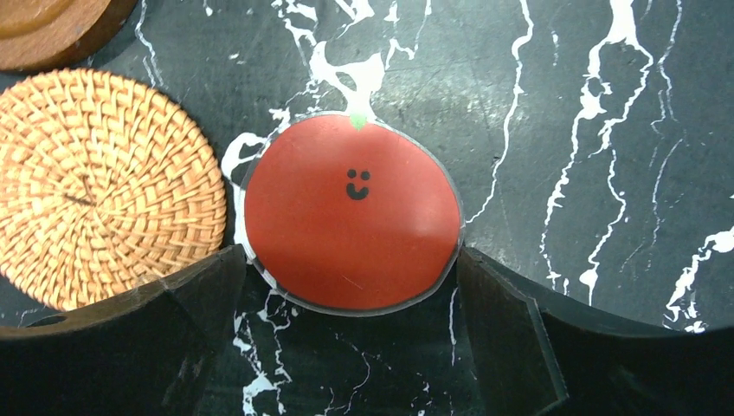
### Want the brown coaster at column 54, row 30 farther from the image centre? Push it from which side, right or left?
right

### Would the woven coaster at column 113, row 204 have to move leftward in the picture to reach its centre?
no

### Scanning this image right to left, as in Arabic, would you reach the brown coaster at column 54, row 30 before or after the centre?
after

